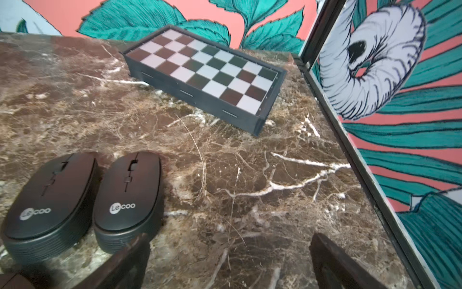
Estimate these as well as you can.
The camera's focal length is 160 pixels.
Query: Horizontal alignment with the chessboard case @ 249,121 requires moving which way, left or right?
1: left
2: right
Result: 2: right
Query: Horizontal alignment with the black mouse @ 129,202 requires moving which way, left or right?
1: left
2: right
Result: 1: left
Query: After a 20 cm push forward along its pointing axis, is the end effector still shy of the chessboard case?
1: Yes
2: No
Result: 2: No
